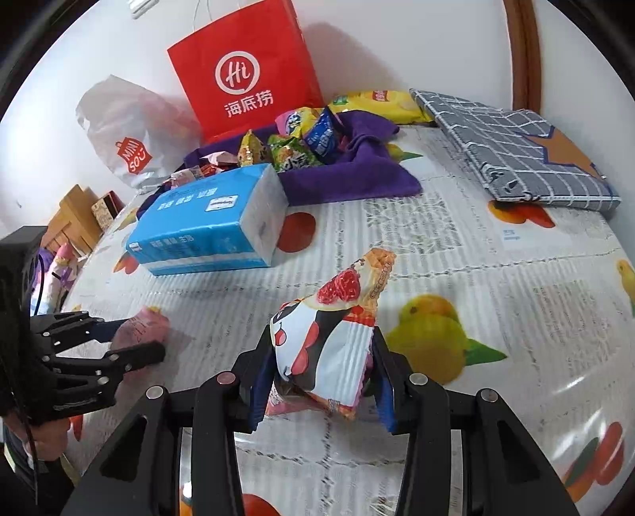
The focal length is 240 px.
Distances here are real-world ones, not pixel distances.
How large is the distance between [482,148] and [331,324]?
0.847 feet

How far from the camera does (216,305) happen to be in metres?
0.186

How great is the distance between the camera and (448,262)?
0.533 ft

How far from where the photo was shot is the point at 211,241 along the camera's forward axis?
17.4 centimetres

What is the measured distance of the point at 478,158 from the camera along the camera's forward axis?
0.639ft

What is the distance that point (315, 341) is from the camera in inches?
3.04

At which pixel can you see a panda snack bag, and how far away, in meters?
(329, 337), 0.076 meters

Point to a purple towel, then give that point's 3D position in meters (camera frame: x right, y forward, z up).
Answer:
[356,179], at (0.033, 0.218, 0.086)

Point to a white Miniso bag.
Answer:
(130, 135)

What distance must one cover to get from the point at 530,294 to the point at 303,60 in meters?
0.415

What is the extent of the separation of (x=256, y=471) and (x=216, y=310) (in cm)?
12.6

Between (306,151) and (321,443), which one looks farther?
(306,151)

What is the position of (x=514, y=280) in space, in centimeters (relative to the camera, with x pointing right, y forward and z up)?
(14.0, 13.8, -0.7)

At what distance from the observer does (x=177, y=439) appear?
0.171ft

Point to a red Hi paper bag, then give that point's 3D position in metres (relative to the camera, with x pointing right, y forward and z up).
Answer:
[247, 71], at (-0.123, 0.288, 0.326)

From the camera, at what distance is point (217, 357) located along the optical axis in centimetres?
15.4

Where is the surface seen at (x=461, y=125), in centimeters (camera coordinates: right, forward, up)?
(17.2, 22.6, 17.8)

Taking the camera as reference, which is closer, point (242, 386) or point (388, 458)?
point (242, 386)

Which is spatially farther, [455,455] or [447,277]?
[447,277]

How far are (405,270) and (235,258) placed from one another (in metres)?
0.133

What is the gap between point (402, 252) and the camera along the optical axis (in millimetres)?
179
